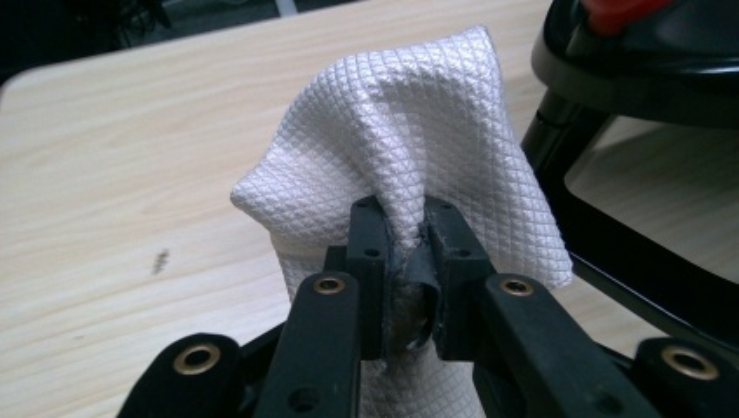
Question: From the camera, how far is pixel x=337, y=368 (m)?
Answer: Its depth is about 0.049 m.

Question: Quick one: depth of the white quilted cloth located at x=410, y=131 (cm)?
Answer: Its depth is about 8.3 cm.

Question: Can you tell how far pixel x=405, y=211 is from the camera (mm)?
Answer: About 85 mm.

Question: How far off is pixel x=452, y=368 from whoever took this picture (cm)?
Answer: The depth is 8.9 cm.

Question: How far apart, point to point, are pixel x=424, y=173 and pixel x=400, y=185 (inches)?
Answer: Around 0.4 in, point to point.

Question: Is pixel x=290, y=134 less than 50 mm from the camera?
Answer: no

